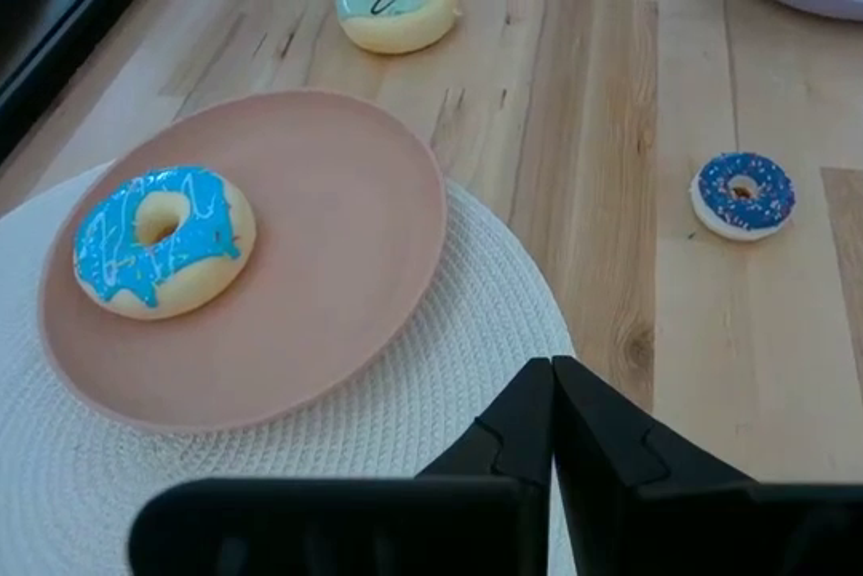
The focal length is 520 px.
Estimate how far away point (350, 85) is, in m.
0.334
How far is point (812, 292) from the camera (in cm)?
24.3
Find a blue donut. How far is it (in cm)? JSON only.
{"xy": [122, 264], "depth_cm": 23.0}
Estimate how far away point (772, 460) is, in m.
0.208
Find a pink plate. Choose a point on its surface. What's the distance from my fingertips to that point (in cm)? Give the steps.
Where the fingertips would meet: pixel (555, 385), depth ≈ 11.0 cm
Pink plate: pixel (203, 370), depth ≈ 23.0 cm
Forward = object depth - fingertip depth = 23.0 - 11.0 = 12.0 cm
Right of the fingertips ≈ -14.6 cm
Down from the fingertips ≈ 1.5 cm
Straight-line distance = sqrt(forward^2 + right^2 + down^2) = sqrt(12.0^2 + (-14.6)^2 + 1.5^2) = 19.0 cm
